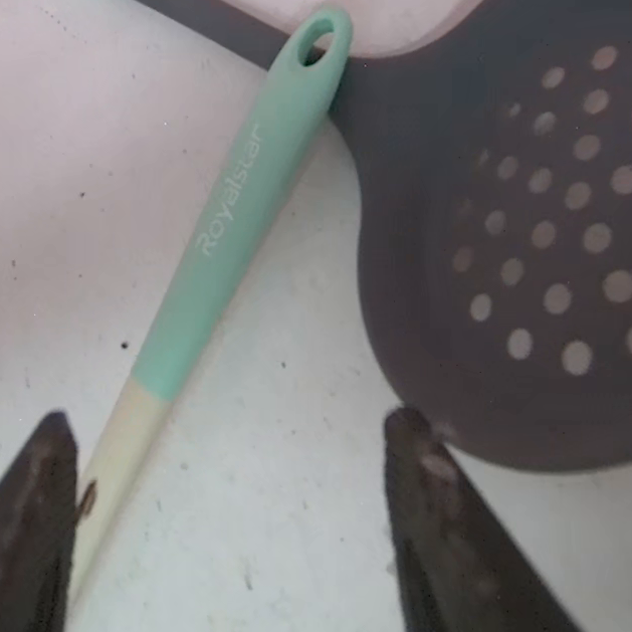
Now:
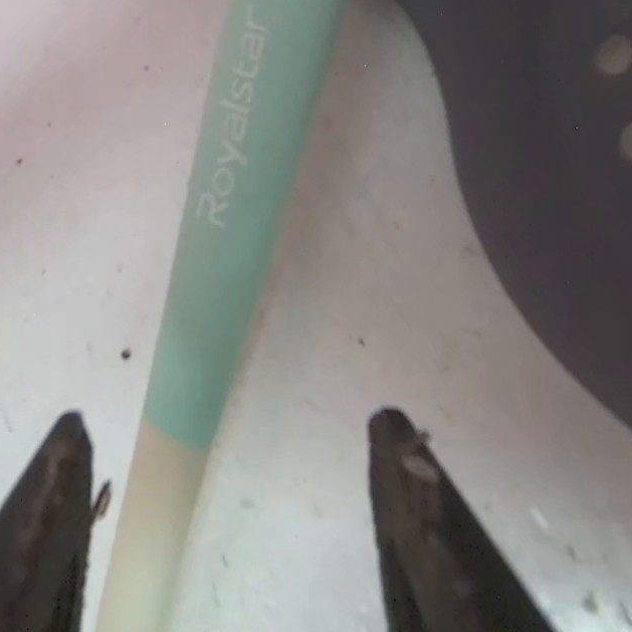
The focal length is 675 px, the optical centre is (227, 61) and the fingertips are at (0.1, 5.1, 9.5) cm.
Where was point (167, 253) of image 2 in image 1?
[168, 276]
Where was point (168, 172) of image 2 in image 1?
[182, 222]
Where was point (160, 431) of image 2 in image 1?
[143, 389]
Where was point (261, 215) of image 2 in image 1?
[234, 253]
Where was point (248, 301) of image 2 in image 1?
[215, 321]
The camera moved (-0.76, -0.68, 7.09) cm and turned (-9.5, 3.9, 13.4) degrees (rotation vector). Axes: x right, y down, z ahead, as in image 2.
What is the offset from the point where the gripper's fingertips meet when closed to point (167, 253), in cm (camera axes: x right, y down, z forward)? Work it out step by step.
Same point in image 1: (168, 276)
Lens distortion: small, but non-square pixels can throw off triangulation
Depth ~ 15.4 cm
Right of the camera ~ -1.4 cm
Down from the camera ~ 4.1 cm
From the fingertips = (right, down, depth) - fingertips = (-1.4, 4.1, 15.4) - (0.1, 5.1, 9.5) = (-1.5, -1.0, 5.9) cm
Is that point where the fingertips would close? no
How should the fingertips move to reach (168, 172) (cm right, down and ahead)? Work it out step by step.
Same point in image 1: (182, 222)
Lens distortion: small, but non-square pixels can throw off triangulation
Depth ~ 15.5 cm
Right of the camera ~ -1.4 cm
Down from the camera ~ 2.4 cm
From the fingertips = (right, down, depth) - fingertips = (-1.4, 2.4, 15.5) - (0.1, 5.1, 9.5) = (-1.5, -2.7, 6.0) cm
Is that point where the fingertips would close? no
